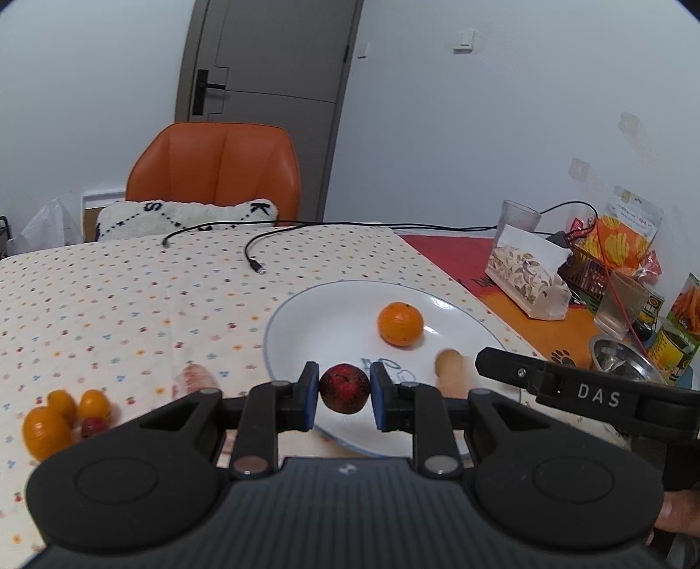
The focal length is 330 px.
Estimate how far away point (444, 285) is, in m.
0.447
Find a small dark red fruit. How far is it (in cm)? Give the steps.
Position in the image: (344, 388)
Opposite edges: (333, 411), (354, 365)
Apparent span = √((354 − 333)² + (411 − 365)²) = 51 px
Real span ≈ 2.2 cm
Distance = focal length × real span / apparent span = 330 × 2.2 / 51 = 14.2 cm
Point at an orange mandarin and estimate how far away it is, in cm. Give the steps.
Position in the image: (400, 324)
Opposite edges: (378, 315), (422, 335)
Apparent span = √((422 − 378)² + (335 − 315)²) = 48 px
Real span ≈ 4.4 cm
Distance = focal length × real span / apparent span = 330 × 4.4 / 48 = 30.3 cm
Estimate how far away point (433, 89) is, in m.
1.037
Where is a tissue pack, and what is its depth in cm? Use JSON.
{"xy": [527, 276], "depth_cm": 42.5}
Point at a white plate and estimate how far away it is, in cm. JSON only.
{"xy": [315, 315], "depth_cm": 29.0}
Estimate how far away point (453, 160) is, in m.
1.035
